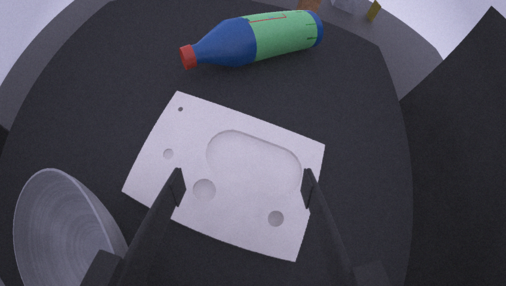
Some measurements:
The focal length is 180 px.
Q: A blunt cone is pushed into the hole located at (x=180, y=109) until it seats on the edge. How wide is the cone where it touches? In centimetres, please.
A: About 0.6 cm.
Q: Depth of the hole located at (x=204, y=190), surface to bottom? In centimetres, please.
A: About 0.6 cm.
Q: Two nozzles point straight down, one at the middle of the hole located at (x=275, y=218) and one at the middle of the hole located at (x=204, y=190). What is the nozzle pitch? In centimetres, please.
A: About 7.2 cm.
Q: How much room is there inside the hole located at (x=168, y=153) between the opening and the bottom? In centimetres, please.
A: About 0.3 cm.
